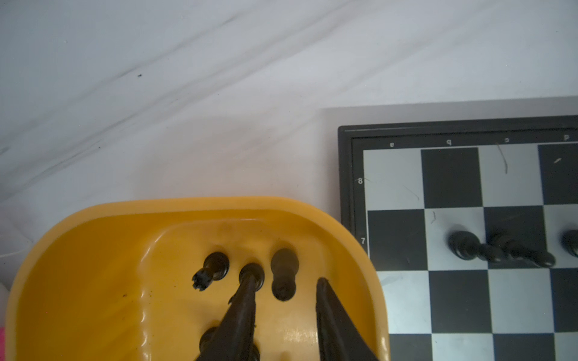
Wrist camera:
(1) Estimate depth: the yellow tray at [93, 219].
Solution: Depth: 88 millimetres.
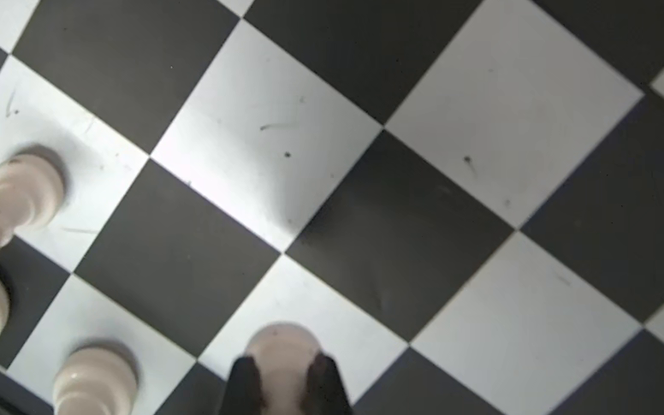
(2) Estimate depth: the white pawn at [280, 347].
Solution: Depth: 102 millimetres.
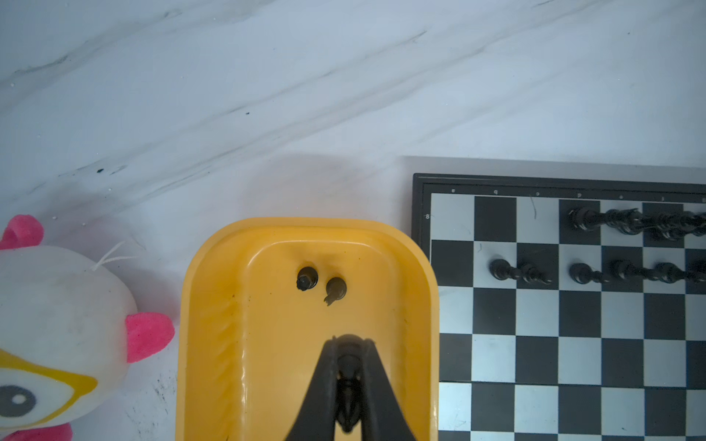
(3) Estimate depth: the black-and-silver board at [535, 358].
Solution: Depth: 202 millimetres.
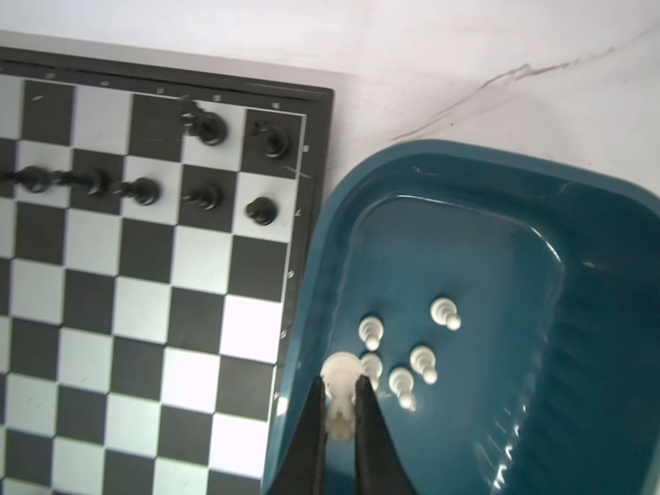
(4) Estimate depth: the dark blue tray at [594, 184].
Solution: Depth: 108 millimetres.
